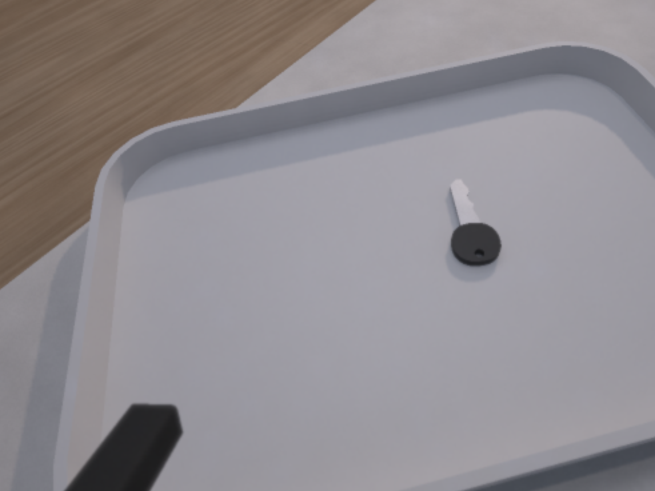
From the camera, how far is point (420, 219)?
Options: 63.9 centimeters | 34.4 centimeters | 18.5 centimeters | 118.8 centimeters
18.5 centimeters
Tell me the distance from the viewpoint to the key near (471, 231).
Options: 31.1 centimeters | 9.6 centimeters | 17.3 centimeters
17.3 centimeters
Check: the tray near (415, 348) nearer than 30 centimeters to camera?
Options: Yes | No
Yes
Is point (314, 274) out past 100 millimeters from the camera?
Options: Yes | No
Yes
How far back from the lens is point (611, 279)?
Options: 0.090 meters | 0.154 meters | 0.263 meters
0.154 meters
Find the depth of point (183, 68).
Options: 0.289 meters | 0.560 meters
0.289 meters
